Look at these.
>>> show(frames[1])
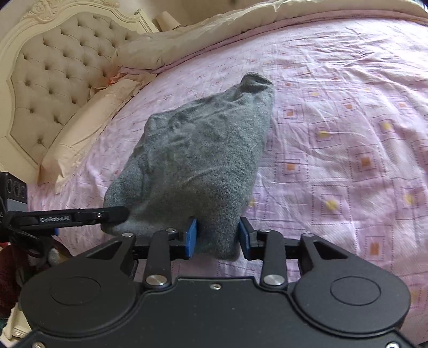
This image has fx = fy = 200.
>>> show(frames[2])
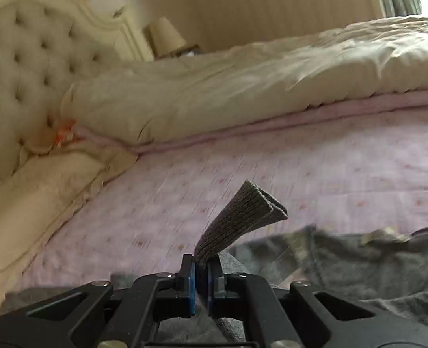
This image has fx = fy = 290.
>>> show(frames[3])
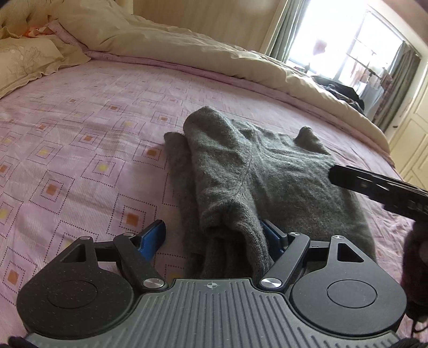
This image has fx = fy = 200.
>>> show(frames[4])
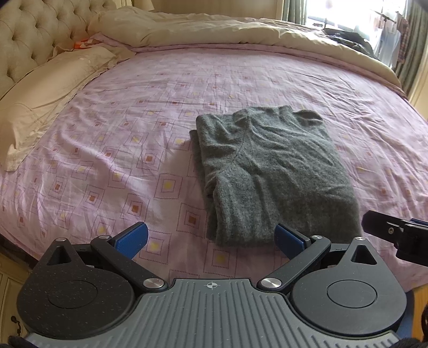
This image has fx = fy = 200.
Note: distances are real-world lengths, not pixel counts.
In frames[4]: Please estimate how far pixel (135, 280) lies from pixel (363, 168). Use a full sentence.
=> A string stretched from pixel (135, 280) to pixel (363, 168) would measure 15.1 inches.
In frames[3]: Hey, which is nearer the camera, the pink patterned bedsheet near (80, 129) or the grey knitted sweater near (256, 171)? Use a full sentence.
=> Checking the pink patterned bedsheet near (80, 129) against the grey knitted sweater near (256, 171), the one with less depth is the grey knitted sweater.
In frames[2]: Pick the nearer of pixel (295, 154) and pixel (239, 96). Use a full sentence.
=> Looking at pixel (295, 154) and pixel (239, 96), what sits nearer the lens is pixel (295, 154).
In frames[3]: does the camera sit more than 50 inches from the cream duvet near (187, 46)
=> No
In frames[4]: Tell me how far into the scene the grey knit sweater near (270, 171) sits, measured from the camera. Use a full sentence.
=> The photo places the grey knit sweater near (270, 171) at a depth of 9.2 inches.
